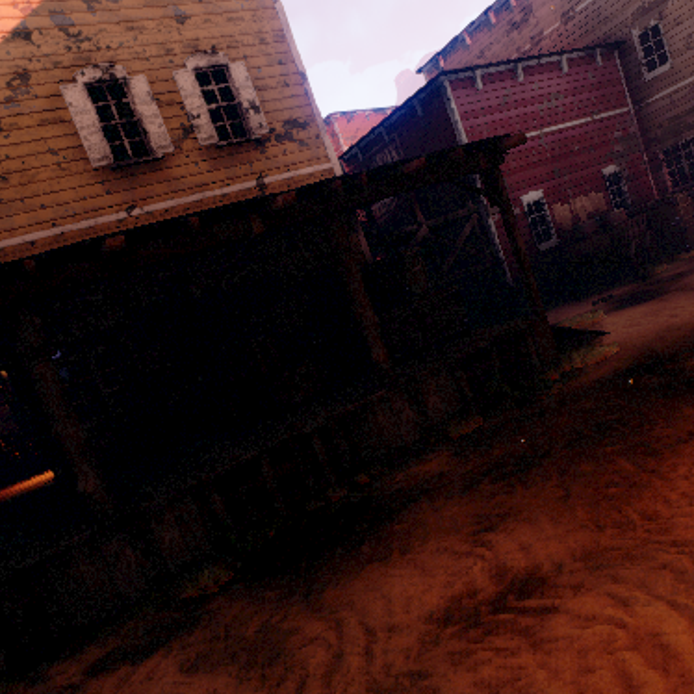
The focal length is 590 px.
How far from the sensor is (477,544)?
4.80 m

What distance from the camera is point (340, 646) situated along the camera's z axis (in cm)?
402

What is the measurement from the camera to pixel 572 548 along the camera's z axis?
4.25 m

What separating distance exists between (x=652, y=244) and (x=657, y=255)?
66 cm

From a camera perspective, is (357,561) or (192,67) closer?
(357,561)

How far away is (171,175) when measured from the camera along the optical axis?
1098 cm

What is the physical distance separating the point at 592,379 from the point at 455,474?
3.08 meters

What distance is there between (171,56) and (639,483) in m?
10.7

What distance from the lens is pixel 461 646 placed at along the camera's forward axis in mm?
3566

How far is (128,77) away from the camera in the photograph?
35.3ft

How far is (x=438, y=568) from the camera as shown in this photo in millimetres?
4635

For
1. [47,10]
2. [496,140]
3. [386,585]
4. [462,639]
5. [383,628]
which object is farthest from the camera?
[47,10]

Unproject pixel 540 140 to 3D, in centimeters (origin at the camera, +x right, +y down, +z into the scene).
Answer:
(592, -621, 1894)

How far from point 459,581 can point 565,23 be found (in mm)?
24021

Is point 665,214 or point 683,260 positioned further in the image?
point 665,214

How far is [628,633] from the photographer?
319 centimetres

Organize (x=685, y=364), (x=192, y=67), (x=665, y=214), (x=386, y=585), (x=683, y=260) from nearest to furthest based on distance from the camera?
(x=386, y=585), (x=685, y=364), (x=192, y=67), (x=683, y=260), (x=665, y=214)

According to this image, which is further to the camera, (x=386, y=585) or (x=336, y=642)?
(x=386, y=585)

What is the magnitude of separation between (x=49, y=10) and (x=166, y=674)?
1063 centimetres

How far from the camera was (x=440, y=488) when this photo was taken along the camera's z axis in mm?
6345

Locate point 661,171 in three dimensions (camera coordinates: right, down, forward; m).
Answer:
(11.02, -6.02, 21.70)

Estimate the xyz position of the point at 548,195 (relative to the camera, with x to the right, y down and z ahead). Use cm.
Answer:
(616, -453, 1884)

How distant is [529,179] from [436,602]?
16629 millimetres
